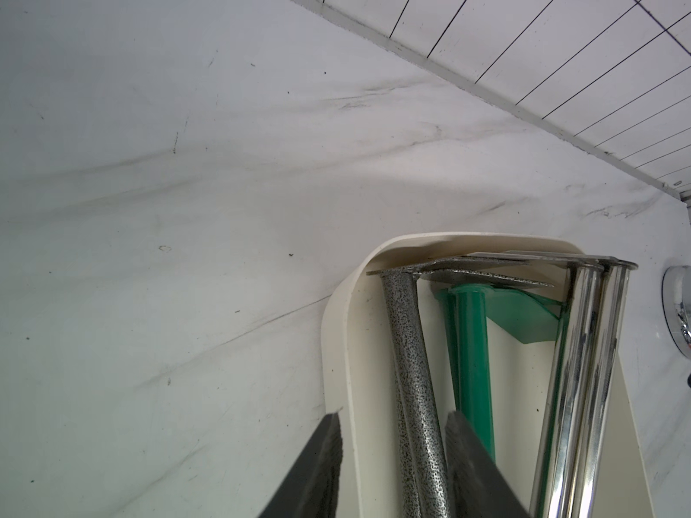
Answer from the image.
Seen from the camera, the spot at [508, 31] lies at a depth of 31 cm.
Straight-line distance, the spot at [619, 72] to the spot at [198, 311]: 52 cm.
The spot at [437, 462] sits 17 cm from the camera.
